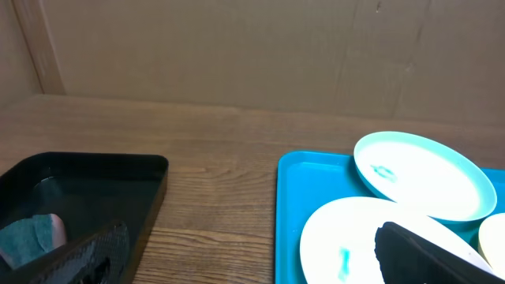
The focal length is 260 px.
Question: gripper has to go left to reach the white plate at (344, 223)?
Answer: no

Question: How far is it from the fingertips to the black tray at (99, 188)? Round it. Spell it out.
Answer: thirteen inches

Question: Estimate how far from the lens the white plate at (344, 223) is. Round it. Spell it out.
Answer: twelve inches

